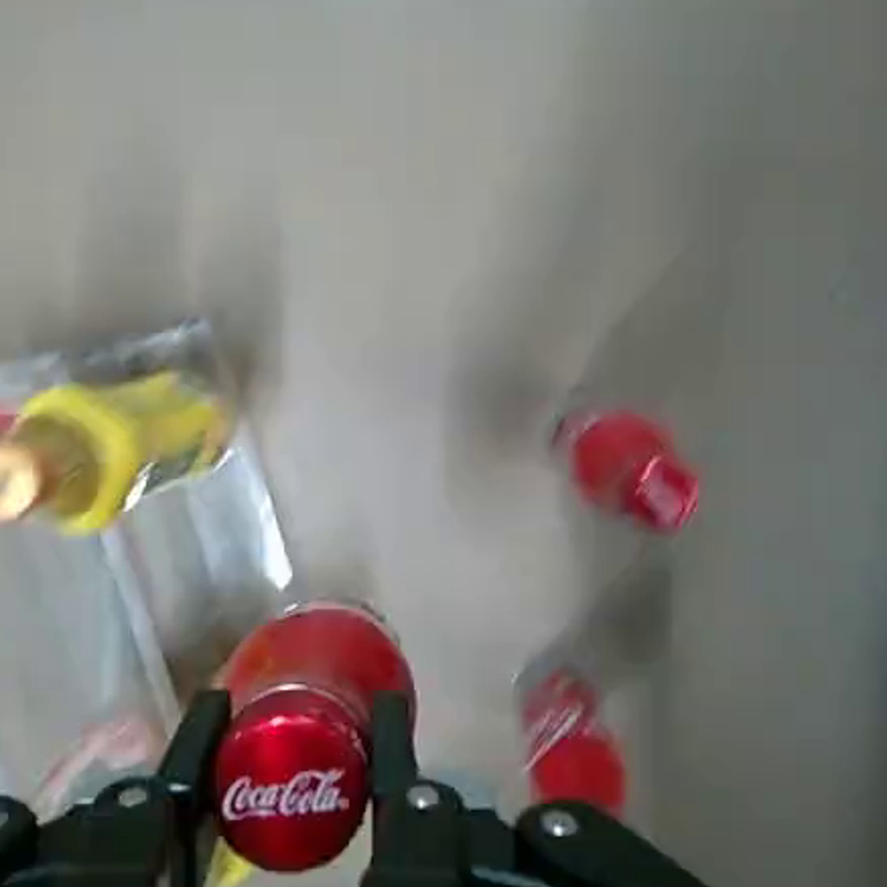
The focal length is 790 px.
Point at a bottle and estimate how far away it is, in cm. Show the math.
Position in the image: (86, 451)
Opposite edges: (59, 387), (126, 508)
Apparent size = sqrt((126 - 59)^2 + (508 - 387)^2) = 138 px
True size: about 6.3 cm
Depth = focal length * true size / apparent size = 790 * 6.3 / 138 = 36.1 cm
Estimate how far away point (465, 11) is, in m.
0.462
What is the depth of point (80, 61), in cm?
50.1
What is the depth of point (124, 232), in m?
0.517
